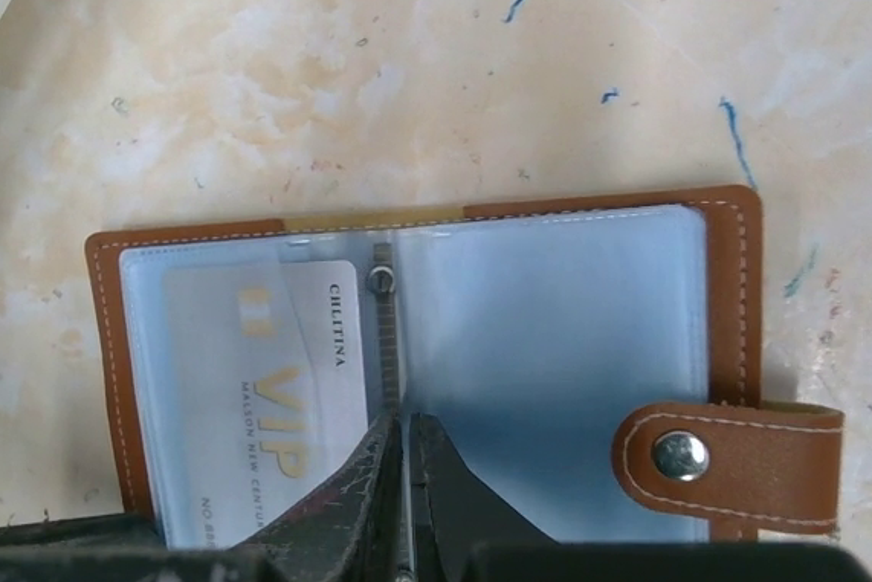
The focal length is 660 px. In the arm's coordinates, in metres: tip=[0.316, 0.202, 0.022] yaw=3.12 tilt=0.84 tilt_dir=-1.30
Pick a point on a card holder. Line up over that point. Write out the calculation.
Card holder: pixel (574, 315)
Spot straight below the gripper: (418, 419)
Gap right in the image: about 0.036 m
Gap up in the image: about 0.026 m
Image right, in the arm's axes = (cos(yaw), sin(yaw)) = (cos(3.12), sin(3.12)) = (-1.000, 0.022)
Image up, in the arm's axes = (-sin(yaw), cos(yaw)) = (-0.022, -1.000)
Move = gap right * image right + gap up * image up = 0.036 * (-1.000, 0.022) + 0.026 * (-0.022, -1.000) = (-0.037, -0.025) m
Goal = tip + move = (0.316, 0.202) + (-0.037, -0.025) = (0.279, 0.177) m
Length of the move = sqrt((-0.037)^2 + (-0.025)^2) = 0.045 m
Lined up before moving (within 0.02 m)? 0.045 >= 0.02, so no
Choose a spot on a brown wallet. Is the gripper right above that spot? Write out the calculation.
Brown wallet: pixel (764, 446)
Spot straight below the gripper: (418, 419)
Gap right in the image: about 0.072 m
Gap up in the image: about 0.003 m
Image right, in the arm's axes = (cos(yaw), sin(yaw)) = (cos(3.12), sin(3.12)) = (-1.000, 0.022)
Image up, in the arm's axes = (-sin(yaw), cos(yaw)) = (-0.022, -1.000)
Move = gap right * image right + gap up * image up = 0.072 * (-1.000, 0.022) + 0.003 * (-0.022, -1.000) = (-0.072, -0.001) m
Goal = tip + move = (0.316, 0.202) + (-0.072, -0.001) = (0.244, 0.201) m
Length of the move = sqrt((-0.072)^2 + (-0.001)^2) = 0.072 m
Lined up (within 0.02 m)? 0.072 >= 0.02, so no
